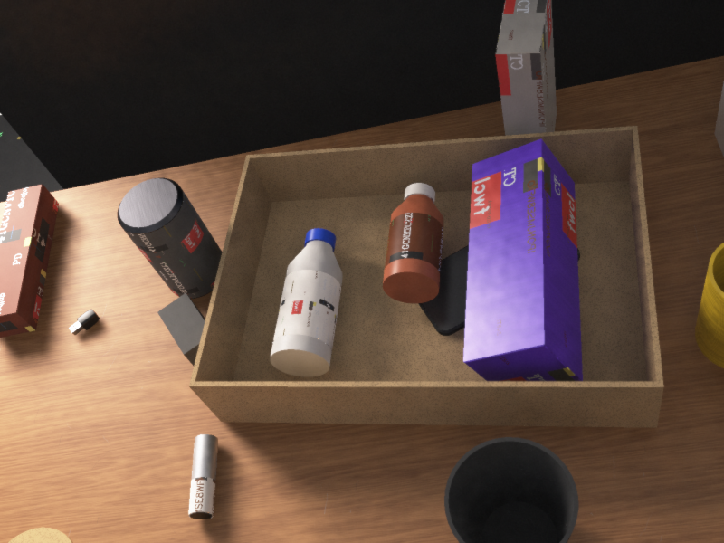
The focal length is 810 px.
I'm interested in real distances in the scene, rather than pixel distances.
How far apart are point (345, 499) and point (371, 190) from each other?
323 millimetres

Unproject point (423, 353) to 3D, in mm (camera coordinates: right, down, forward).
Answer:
(56, 74, 733)

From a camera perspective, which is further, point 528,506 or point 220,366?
point 220,366

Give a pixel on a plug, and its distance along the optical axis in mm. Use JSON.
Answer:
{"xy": [84, 321], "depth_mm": 833}

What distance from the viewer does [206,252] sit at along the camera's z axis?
0.796 meters

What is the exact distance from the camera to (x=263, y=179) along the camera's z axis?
848mm

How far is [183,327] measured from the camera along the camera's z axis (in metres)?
0.758

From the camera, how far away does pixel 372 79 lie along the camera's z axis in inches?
42.87

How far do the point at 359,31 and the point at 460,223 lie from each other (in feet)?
1.154

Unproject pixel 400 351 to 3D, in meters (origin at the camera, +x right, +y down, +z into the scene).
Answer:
(0.035, 0.073, 0.739)

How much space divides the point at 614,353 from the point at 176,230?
1.336 ft

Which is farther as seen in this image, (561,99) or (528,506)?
(561,99)

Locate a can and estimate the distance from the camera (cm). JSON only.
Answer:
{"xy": [171, 236], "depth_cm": 75.0}

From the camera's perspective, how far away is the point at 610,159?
2.508 feet

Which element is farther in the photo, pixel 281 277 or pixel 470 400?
pixel 281 277

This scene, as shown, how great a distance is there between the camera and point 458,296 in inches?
29.45

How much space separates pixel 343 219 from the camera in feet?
2.763

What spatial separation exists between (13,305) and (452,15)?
2.029 ft

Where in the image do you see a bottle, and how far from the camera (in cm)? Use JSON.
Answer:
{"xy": [414, 247], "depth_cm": 72.7}

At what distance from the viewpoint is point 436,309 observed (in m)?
0.746
